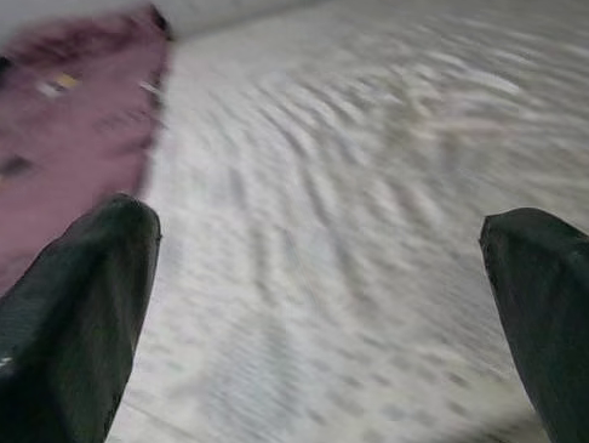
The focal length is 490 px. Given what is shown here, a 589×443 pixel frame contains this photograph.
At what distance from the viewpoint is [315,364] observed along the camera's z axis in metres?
0.308

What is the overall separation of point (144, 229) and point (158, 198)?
484mm

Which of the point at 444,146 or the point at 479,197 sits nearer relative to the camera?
the point at 479,197

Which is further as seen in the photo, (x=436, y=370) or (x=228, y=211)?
(x=228, y=211)

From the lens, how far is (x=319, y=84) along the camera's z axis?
760mm

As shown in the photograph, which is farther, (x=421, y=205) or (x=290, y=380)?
(x=421, y=205)

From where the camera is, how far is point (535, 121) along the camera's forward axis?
509 millimetres

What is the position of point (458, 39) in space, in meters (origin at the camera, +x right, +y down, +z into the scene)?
(0.273, -0.302, 0.808)

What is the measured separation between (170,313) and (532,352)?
0.326m

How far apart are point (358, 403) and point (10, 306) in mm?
246

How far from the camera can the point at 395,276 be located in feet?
1.181

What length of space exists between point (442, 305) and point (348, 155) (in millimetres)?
250

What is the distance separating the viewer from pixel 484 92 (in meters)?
0.594

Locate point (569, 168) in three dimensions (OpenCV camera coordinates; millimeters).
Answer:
(236, -46, 424)

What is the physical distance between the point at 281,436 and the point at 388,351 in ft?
0.267

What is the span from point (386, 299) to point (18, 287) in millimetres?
298

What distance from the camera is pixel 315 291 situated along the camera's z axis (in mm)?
365

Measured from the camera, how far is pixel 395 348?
30.5 centimetres

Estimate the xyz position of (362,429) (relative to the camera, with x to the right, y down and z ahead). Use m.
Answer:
(0.036, 0.110, 0.266)

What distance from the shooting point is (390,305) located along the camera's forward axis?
0.336 meters

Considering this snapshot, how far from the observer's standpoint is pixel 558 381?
7.9 cm

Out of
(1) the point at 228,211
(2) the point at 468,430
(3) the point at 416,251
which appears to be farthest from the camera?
(1) the point at 228,211

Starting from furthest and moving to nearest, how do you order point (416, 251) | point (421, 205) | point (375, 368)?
point (421, 205) > point (416, 251) > point (375, 368)
